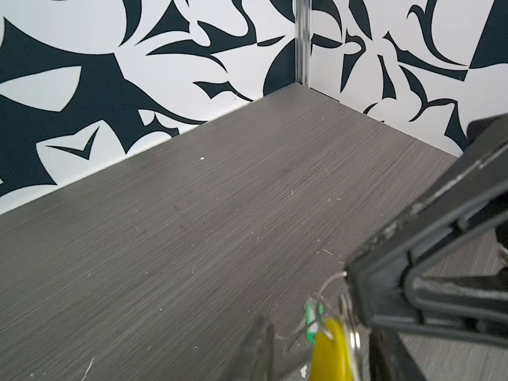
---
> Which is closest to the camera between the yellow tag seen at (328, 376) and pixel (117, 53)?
Of pixel (117, 53) and the yellow tag seen at (328, 376), the one nearer the lens is the yellow tag seen at (328, 376).
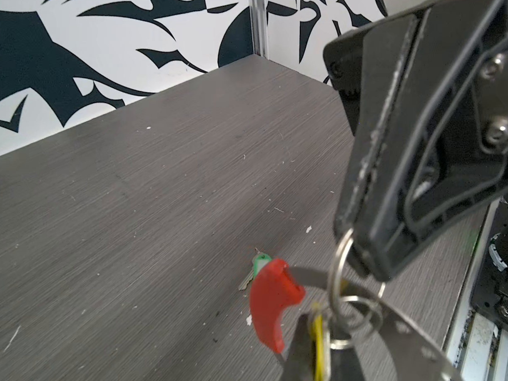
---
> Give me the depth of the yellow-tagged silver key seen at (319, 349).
In camera coordinates, the yellow-tagged silver key seen at (319, 349) has a depth of 8 cm.
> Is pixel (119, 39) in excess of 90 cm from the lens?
Nope
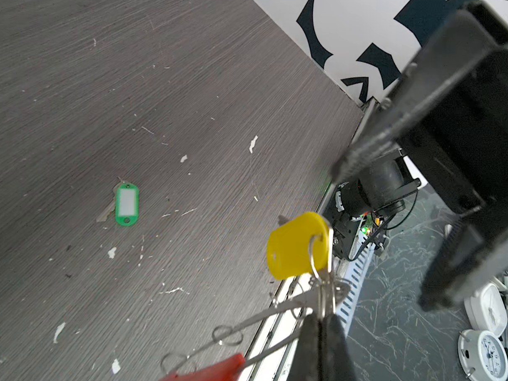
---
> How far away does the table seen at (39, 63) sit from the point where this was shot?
The camera is separated from the table seen at (39, 63) by 40 cm.
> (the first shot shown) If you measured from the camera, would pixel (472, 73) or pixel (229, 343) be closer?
Measured from the camera, the closer of pixel (472, 73) and pixel (229, 343) is pixel (229, 343).
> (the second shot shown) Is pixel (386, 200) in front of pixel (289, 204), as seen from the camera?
Yep
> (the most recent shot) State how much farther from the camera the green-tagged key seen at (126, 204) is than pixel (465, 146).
Depth-wise, the green-tagged key seen at (126, 204) exceeds pixel (465, 146) by 26 cm.
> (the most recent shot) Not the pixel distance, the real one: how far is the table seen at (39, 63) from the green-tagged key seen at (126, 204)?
A string stretched from the table seen at (39, 63) to the green-tagged key seen at (126, 204) would measure 19 cm.
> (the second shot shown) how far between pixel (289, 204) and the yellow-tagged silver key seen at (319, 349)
As the crow flies, pixel (289, 204) to the yellow-tagged silver key seen at (319, 349) is 37 cm.
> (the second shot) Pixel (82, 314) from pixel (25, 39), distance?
A string stretched from pixel (82, 314) to pixel (25, 39) would measure 46 cm.
